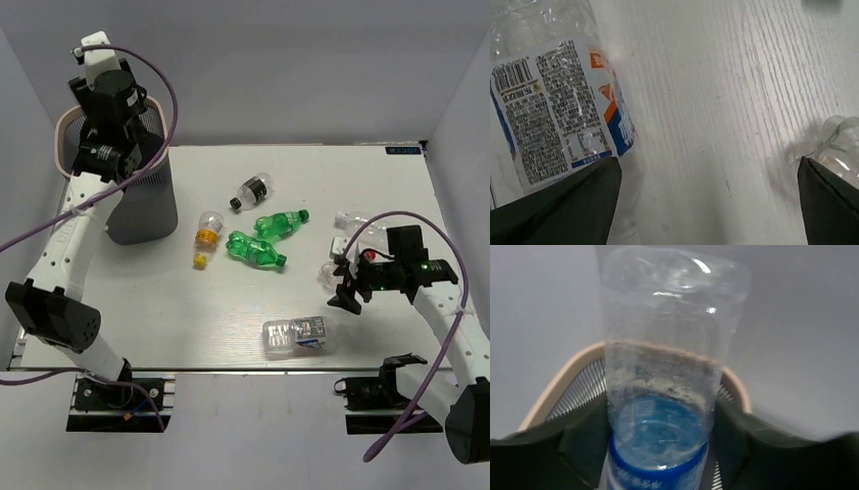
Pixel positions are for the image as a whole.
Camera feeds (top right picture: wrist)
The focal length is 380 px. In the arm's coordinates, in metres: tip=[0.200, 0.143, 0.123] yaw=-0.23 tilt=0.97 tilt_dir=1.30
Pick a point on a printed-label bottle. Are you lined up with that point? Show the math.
Printed-label bottle: at (542, 81)
Spot straight below the gripper: (705, 162)
Gap right in the image ≈ -0.087 m
Gap up in the image ≈ 0.042 m
Image right, in the arm's axes = (cos(yaw), sin(yaw)) = (cos(-0.23), sin(-0.23)) = (0.974, -0.228)
Image up, in the arm's axes = (-sin(yaw), cos(yaw)) = (0.228, 0.974)
Move = gap right * image right + gap up * image up = -0.087 * (0.974, -0.228) + 0.042 * (0.228, 0.974) = (-0.075, 0.061) m
Target = tip + move = (0.200, 0.143) + (-0.075, 0.061) = (0.125, 0.204) m
Distance to move = sqrt((-0.075)^2 + 0.061^2) = 0.097 m
Lined up (within 0.02 m)? 0.097 >= 0.02, so no
